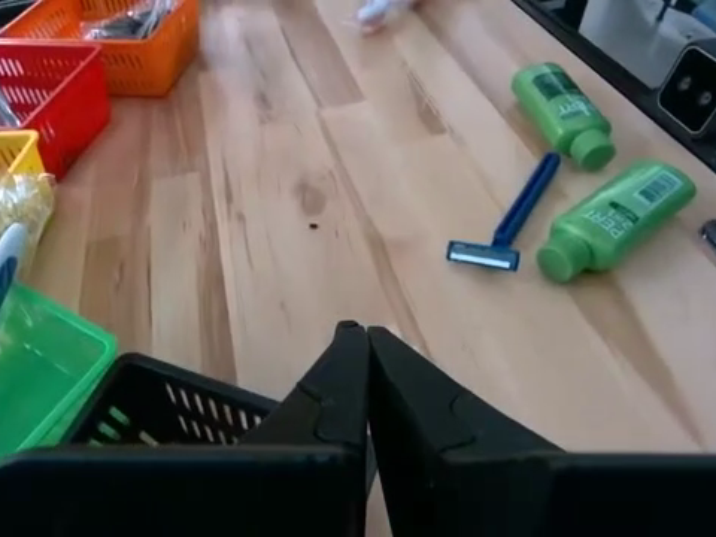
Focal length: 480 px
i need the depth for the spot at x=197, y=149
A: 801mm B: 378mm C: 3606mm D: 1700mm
B: 378mm
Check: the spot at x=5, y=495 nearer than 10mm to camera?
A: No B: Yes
A: No
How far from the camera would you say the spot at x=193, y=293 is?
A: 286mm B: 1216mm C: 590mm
A: 286mm
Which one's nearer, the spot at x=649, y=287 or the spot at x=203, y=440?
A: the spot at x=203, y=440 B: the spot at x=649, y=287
A: the spot at x=203, y=440
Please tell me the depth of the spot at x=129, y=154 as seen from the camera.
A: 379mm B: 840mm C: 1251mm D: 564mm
A: 379mm
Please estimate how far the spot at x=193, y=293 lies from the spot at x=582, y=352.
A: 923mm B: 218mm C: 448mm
B: 218mm
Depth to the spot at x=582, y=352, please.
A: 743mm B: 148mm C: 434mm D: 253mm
D: 253mm
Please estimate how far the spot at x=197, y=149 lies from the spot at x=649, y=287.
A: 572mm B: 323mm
B: 323mm
